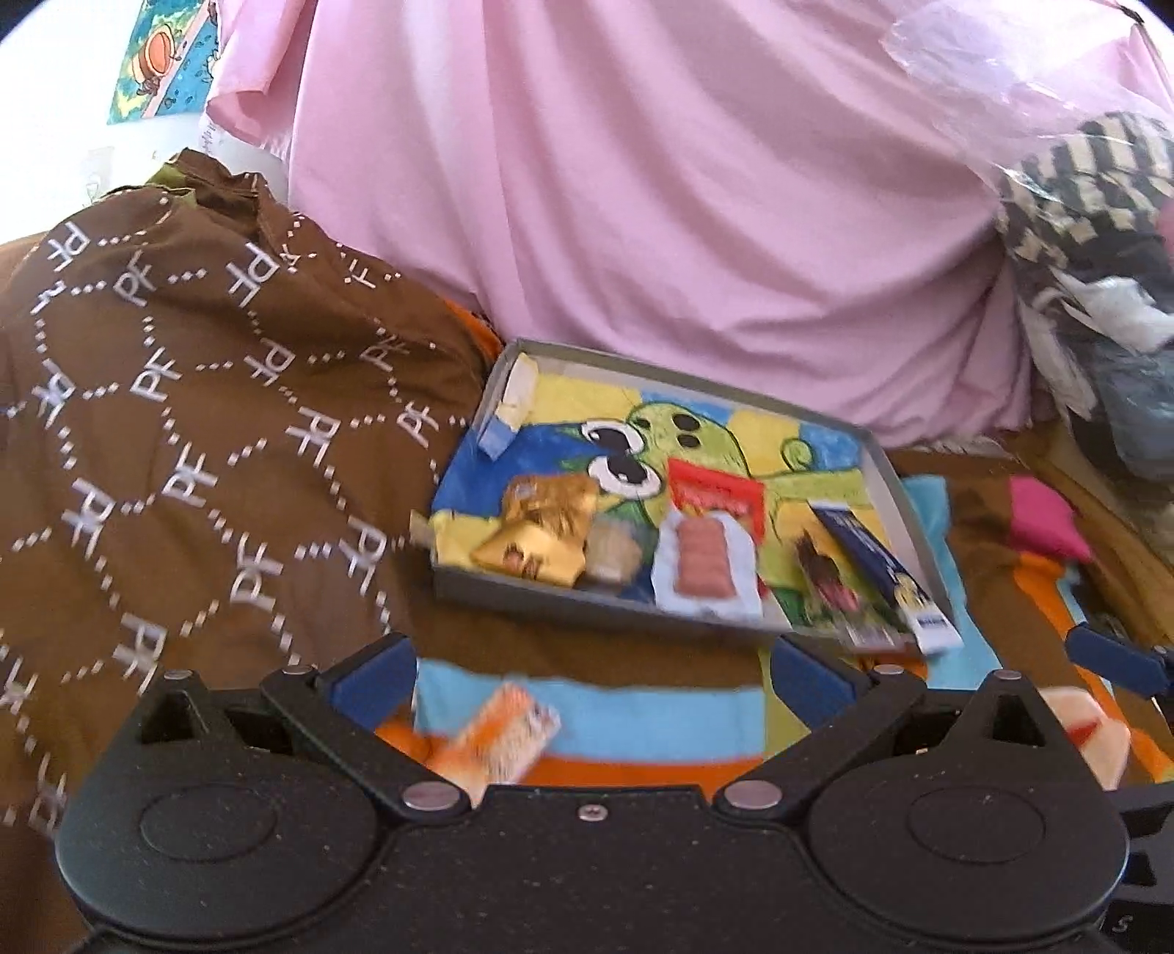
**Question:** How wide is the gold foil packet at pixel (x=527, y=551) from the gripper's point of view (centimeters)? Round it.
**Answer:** 3

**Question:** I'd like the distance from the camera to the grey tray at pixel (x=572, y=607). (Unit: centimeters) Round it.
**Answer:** 29

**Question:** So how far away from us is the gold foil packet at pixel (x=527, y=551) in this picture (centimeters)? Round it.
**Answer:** 29

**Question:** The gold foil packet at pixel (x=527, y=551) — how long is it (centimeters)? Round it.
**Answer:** 6

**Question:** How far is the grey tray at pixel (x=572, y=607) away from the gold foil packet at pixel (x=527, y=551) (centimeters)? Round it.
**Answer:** 4

